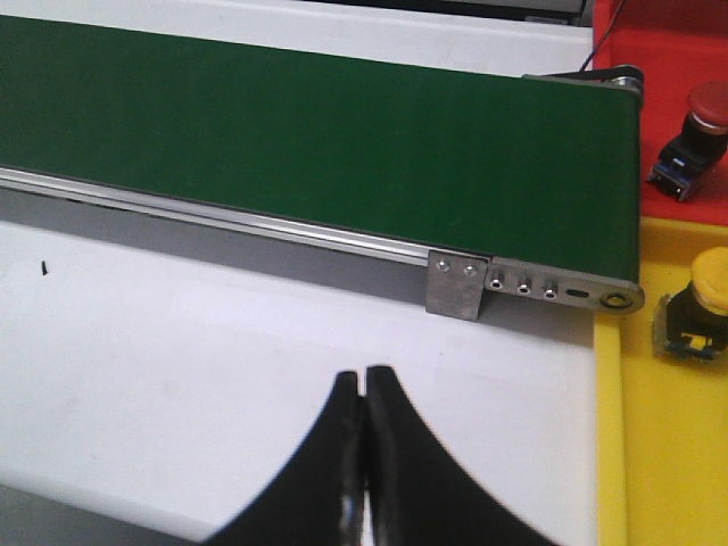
Prompt: How far is the surface at x=564, y=203 from me, looking through this camera in centimetres? Roughly is fine.
Response: 32 cm

Prompt: Give the 3D distance separating the surface at x=564, y=203 and the surface at x=389, y=491. Use centimetres. Roughly is fine.
Response: 28 cm

Prompt: please estimate depth for the surface at x=389, y=491
Use centimetres. Roughly is fine.
Response: 7 cm

Prompt: How far does the surface at x=545, y=174 lie from the point of view of this shot in centimetres? Roughly is fine.
Response: 33 cm

Prompt: So how far away from us is the surface at x=126, y=163 in this picture in centimetres? Roughly is fine.
Response: 36 cm

Prompt: What's the z-distance of the surface at x=672, y=113 from the camera in centimetres? Roughly is fine.
Response: 45 cm

Prompt: From where this photo was taken, how far away is the surface at x=706, y=170 in centimetres? Roughly is fine.
Response: 38 cm

Prompt: Please report the distance between the lens and the surface at x=158, y=501. Use centimetres. Roughly is fine.
Response: 31 cm

